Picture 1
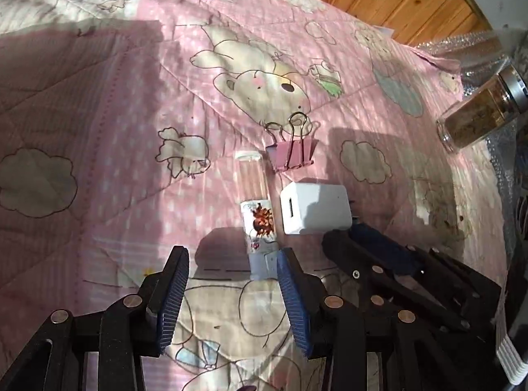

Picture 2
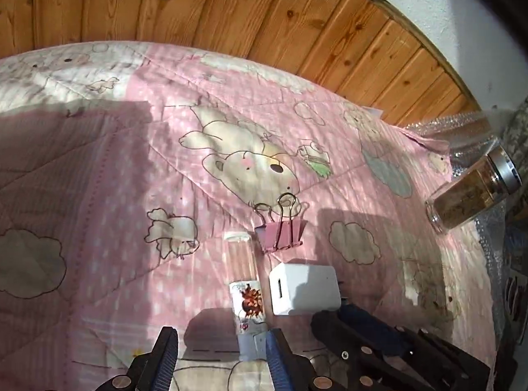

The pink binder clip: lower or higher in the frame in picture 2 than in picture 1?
Lower
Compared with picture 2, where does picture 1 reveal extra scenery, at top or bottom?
Bottom
